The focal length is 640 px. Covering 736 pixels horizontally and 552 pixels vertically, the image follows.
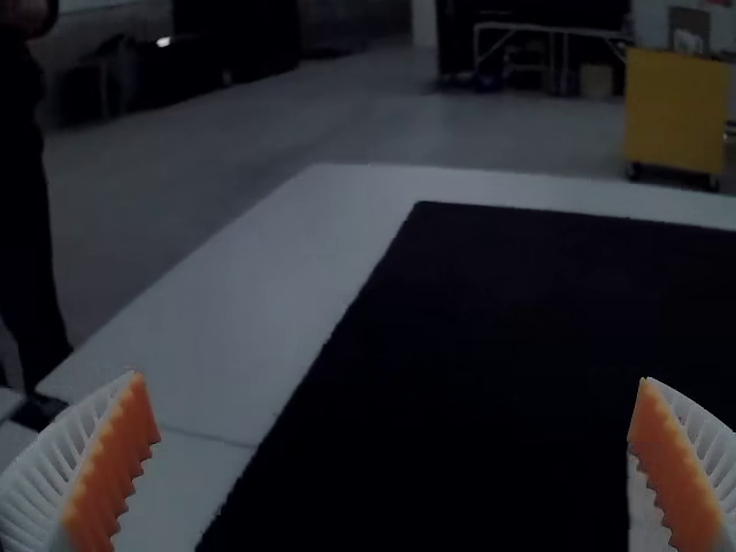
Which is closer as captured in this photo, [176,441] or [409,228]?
[176,441]

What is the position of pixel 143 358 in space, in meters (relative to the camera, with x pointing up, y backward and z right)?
(-0.068, -0.564, -0.244)

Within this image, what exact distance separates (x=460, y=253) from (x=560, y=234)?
154 mm

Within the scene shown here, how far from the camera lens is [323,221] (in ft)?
2.931

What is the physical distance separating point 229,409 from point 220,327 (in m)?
0.144

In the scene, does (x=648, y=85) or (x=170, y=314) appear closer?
(x=170, y=314)

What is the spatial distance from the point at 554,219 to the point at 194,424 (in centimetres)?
58.4

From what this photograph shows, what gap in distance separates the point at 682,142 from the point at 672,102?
312 millimetres

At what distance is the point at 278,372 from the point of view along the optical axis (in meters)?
0.545

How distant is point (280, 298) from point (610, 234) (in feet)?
1.459

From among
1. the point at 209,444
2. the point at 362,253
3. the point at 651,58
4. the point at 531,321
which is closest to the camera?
the point at 209,444

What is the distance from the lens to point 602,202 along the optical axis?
3.131 feet

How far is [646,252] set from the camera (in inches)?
29.58

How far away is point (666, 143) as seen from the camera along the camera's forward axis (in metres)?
4.243

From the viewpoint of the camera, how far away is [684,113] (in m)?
4.048

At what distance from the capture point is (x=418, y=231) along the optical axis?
82.4 centimetres

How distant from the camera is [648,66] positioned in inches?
157.85

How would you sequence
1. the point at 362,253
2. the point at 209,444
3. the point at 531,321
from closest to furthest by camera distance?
the point at 209,444
the point at 531,321
the point at 362,253

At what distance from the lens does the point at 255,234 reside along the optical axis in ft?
2.803

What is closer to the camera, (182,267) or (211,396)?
(211,396)

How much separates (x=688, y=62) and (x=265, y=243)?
4.115 meters

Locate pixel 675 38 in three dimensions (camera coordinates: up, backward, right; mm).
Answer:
(1840, -3916, 2060)

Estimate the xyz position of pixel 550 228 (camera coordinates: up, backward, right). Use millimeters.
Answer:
(79, -826, 205)
